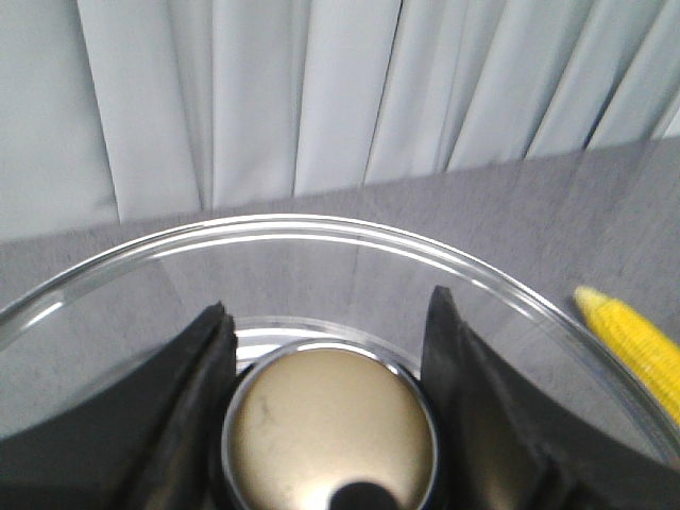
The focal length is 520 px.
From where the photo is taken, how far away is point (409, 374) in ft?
0.346

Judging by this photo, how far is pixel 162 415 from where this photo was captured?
7.6cm

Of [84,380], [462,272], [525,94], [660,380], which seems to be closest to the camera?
[84,380]

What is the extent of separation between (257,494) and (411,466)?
0.085 feet

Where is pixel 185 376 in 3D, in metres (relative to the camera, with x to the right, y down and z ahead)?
(-0.026, 0.024, 0.087)

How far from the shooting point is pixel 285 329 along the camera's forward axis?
0.204m

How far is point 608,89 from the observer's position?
0.731m

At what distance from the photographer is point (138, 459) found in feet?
0.219

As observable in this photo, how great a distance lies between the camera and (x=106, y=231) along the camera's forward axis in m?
0.517

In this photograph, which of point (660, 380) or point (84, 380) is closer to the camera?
point (84, 380)

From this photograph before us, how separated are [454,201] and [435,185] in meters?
0.038

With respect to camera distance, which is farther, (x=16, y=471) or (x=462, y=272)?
(x=462, y=272)

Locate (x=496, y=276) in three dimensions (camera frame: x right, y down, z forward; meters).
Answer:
(0.055, 0.016, 0.185)

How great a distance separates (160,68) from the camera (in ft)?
1.438

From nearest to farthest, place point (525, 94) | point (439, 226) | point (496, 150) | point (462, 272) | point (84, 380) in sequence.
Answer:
point (84, 380) < point (462, 272) < point (439, 226) < point (525, 94) < point (496, 150)

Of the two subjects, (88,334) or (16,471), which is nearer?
(16,471)

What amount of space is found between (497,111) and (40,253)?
1.761ft

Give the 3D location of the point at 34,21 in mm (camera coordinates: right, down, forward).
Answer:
(-226, -154, 386)

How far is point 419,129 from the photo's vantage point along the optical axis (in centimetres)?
63.2

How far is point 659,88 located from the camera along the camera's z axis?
30.74 inches

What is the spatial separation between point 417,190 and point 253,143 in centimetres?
22.2

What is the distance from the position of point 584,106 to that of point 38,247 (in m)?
0.694

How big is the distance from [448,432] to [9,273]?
47.5cm
